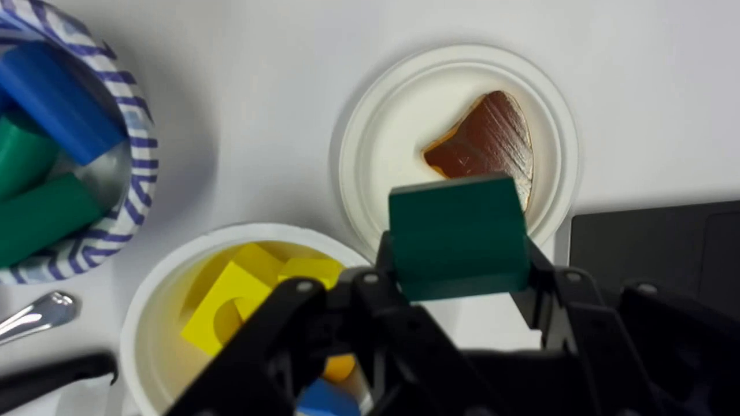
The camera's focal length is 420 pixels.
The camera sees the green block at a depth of 5.4 inches.
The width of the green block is 1.7 inches.
